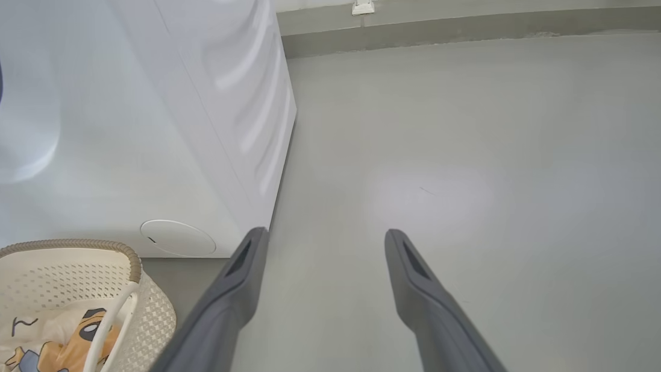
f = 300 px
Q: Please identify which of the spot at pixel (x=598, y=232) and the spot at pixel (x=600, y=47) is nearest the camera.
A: For the spot at pixel (x=598, y=232) versus the spot at pixel (x=600, y=47), closer to the camera is the spot at pixel (x=598, y=232).
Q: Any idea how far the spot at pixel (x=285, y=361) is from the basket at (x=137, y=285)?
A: The estimated distance from the basket at (x=137, y=285) to the spot at pixel (x=285, y=361) is 19.8 centimetres.
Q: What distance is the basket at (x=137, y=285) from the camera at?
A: The estimated depth of the basket at (x=137, y=285) from the camera is 31.1 centimetres.
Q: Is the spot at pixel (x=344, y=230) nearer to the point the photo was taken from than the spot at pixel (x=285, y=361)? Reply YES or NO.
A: NO
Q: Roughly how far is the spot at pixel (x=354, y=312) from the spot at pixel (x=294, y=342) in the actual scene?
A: Between the spot at pixel (x=354, y=312) and the spot at pixel (x=294, y=342), the distance is 8.6 centimetres.
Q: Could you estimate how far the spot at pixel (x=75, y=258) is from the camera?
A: The spot at pixel (x=75, y=258) sits 38.1 centimetres from the camera.
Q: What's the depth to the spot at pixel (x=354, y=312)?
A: The z-distance from the camera to the spot at pixel (x=354, y=312) is 39.3 centimetres.
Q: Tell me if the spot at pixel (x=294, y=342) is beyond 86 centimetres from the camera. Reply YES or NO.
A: NO
